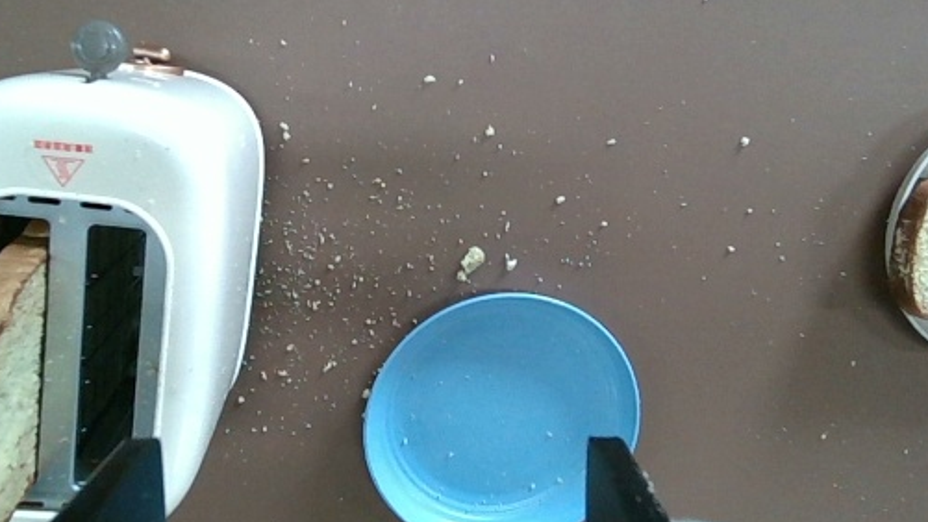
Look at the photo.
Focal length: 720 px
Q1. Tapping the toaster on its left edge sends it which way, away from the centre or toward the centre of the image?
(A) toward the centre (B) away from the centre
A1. (A) toward the centre

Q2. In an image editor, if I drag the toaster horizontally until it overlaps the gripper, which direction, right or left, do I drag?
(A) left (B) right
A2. (B) right

